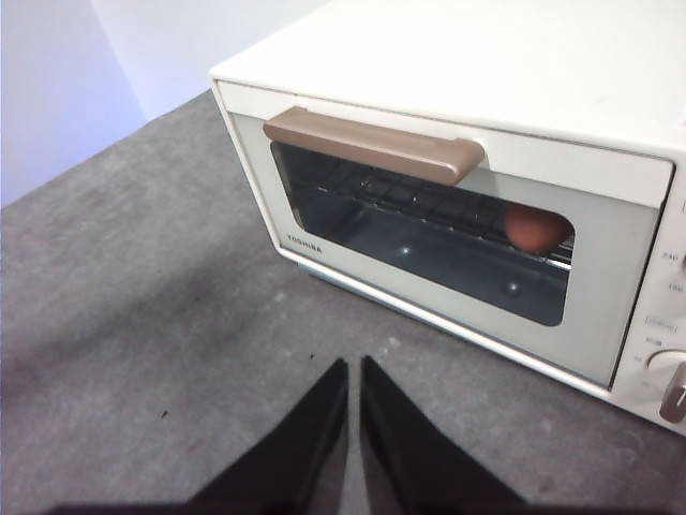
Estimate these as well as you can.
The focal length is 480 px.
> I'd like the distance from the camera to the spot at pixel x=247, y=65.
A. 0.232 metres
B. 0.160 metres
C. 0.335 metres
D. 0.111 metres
C
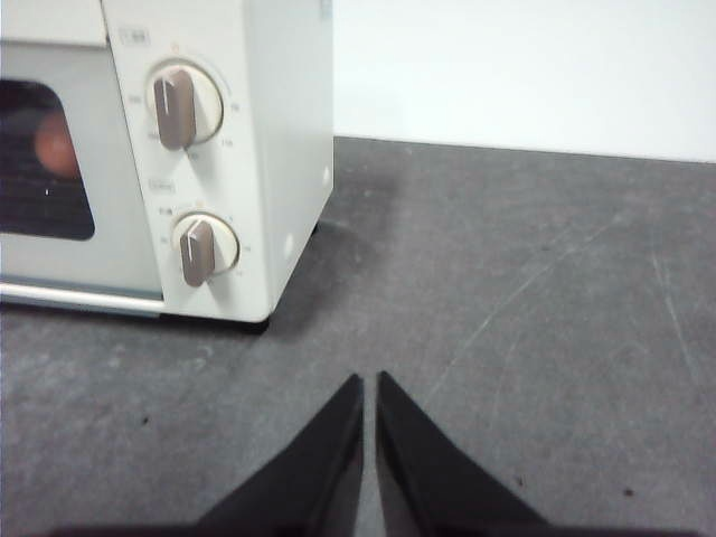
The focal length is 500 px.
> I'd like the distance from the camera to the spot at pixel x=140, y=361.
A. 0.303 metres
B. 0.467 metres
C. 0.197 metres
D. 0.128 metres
A
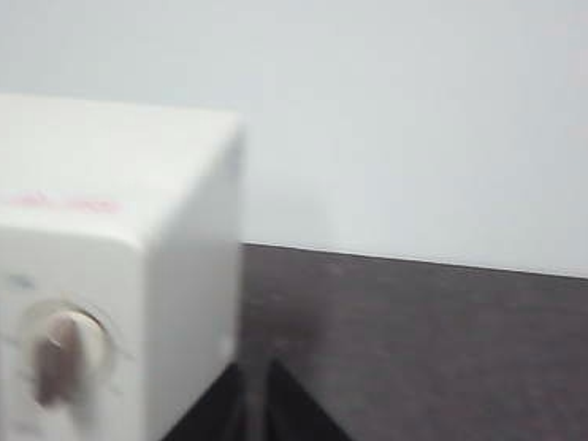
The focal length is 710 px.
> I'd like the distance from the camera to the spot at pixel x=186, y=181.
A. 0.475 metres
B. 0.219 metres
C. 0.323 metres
C
